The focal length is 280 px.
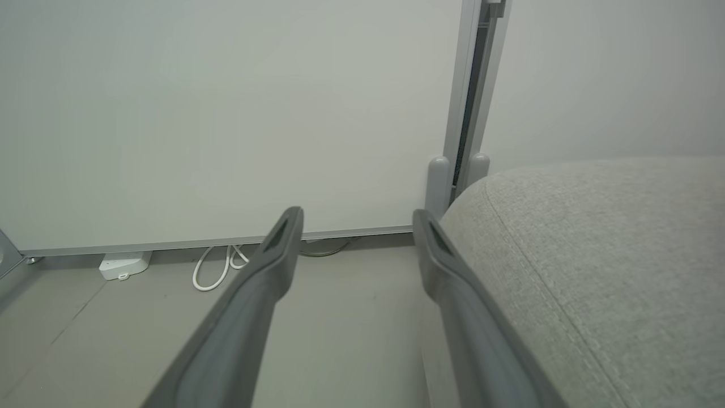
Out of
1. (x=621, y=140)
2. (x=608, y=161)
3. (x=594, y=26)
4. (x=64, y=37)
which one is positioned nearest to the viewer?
(x=608, y=161)

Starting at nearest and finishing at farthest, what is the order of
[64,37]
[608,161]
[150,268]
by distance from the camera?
[608,161] < [64,37] < [150,268]

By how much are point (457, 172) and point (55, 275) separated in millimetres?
958

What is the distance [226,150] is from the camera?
49.1cm

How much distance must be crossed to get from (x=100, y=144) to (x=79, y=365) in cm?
38.3

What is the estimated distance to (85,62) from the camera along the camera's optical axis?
0.398 meters

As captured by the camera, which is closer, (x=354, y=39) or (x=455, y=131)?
(x=354, y=39)

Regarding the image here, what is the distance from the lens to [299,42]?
0.408m

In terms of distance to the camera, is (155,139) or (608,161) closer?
(608,161)

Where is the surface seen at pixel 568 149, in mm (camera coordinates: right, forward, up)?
(419, 543, 106)

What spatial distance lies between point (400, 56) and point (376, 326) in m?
0.461

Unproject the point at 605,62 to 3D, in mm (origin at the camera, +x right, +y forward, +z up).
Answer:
(420, 452, 240)

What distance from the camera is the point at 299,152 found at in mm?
503

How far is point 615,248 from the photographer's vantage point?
0.158m

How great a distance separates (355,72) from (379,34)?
6.3cm

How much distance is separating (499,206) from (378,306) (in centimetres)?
37.7

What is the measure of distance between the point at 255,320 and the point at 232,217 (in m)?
0.553

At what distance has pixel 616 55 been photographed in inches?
17.57

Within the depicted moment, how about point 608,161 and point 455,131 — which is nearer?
point 608,161

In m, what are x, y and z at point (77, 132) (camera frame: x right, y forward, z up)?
(-0.482, 0.453, 0.119)

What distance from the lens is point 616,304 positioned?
13.4cm

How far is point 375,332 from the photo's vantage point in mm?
496

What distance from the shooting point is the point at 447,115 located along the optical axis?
0.487 metres
